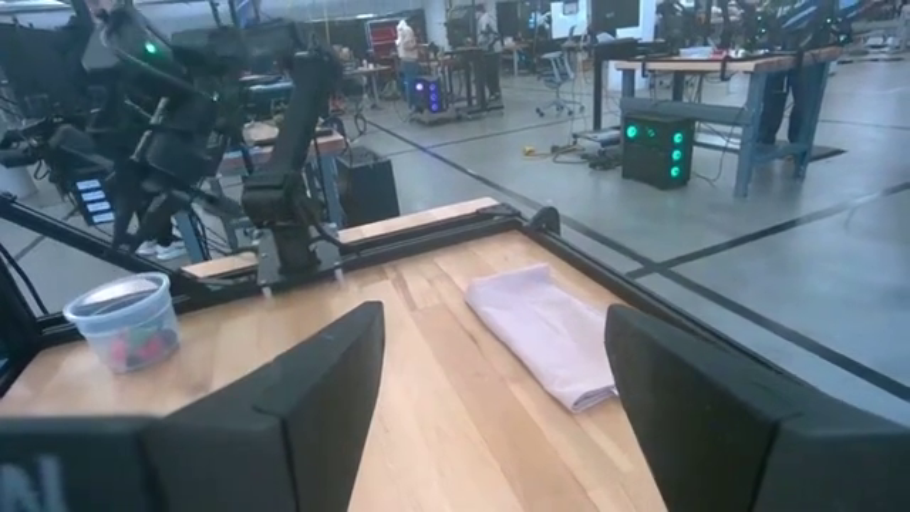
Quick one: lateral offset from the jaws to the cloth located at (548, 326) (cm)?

9.3 centimeters to the right.

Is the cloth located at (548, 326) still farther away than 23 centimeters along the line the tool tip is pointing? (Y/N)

Y.

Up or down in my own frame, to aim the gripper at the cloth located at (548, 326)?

Down.

